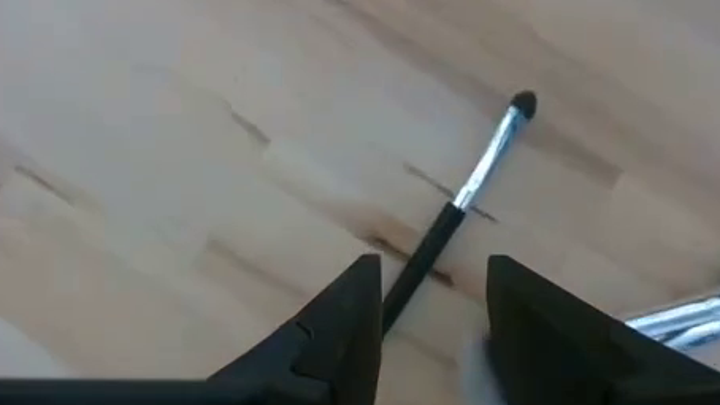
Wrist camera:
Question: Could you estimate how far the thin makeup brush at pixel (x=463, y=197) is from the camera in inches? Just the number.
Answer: 5.4

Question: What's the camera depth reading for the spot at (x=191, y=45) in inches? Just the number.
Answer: 5.9

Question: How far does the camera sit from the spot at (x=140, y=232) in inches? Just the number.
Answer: 5.9

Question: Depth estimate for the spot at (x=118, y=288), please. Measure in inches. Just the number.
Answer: 5.9

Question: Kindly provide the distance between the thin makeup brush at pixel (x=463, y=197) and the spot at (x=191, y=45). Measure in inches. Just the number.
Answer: 3.5

